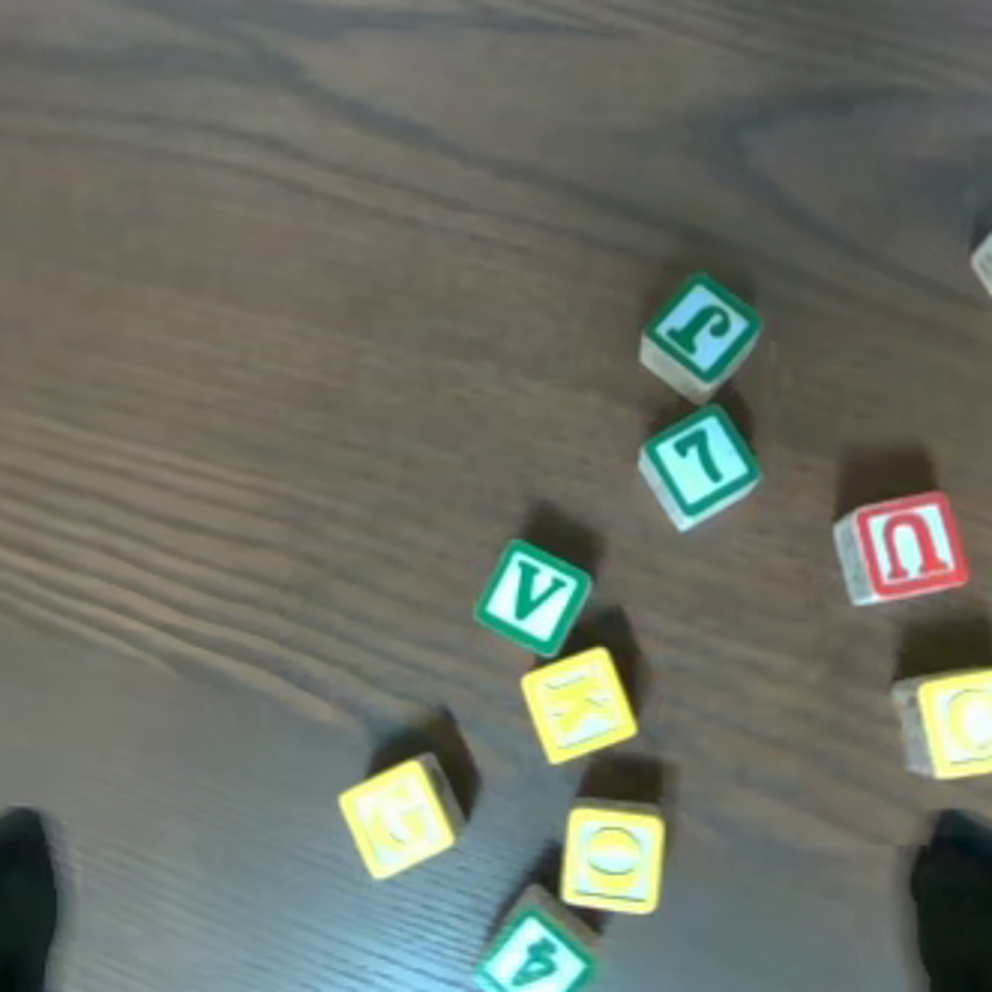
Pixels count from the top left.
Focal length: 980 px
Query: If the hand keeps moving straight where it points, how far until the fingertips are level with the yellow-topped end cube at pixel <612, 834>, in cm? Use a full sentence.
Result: Counting only the direction the gripper points, the yellow-topped end cube at pixel <612, 834> is ahead of the jaw tips by 16.3 centimeters.
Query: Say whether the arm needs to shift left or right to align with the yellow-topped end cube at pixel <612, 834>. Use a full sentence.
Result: Measured against the claw, the yellow-topped end cube at pixel <612, 834> lies right.
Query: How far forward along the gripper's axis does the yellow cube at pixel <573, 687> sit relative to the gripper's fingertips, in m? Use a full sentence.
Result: The approach-axis offset between the TCP and the yellow cube at pixel <573, 687> is 0.190 meters.
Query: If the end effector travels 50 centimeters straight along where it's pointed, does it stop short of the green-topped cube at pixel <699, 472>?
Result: no
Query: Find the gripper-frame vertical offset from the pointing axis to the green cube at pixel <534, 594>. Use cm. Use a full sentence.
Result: The up/down offset of the green cube at pixel <534, 594> from the tool axis, in the gripper's own frame, is 9.1 centimeters down.
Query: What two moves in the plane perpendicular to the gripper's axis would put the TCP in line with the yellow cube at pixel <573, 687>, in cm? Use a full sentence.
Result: Aligning the claw with the yellow cube at pixel <573, 687> in the tool frame takes 3.2 centimeters to the right and 11.5 centimeters down.
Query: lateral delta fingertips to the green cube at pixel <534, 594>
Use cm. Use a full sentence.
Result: Centering the tool tip on the green cube at pixel <534, 594> calls for a sideways translation of 1.9 centimeters to the right.
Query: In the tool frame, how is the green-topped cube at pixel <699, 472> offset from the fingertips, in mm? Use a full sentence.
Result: The TCP reaches the green-topped cube at pixel <699, 472> after a tool-frame translation of 74 millimeters to the right, 55 millimeters down and 226 millimeters forward.
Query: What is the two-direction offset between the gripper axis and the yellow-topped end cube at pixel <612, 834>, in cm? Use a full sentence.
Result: To line the gripper up with the yellow-topped end cube at pixel <612, 834> in its own frame, it should move 4.3 centimeters to the right and 15.2 centimeters down.
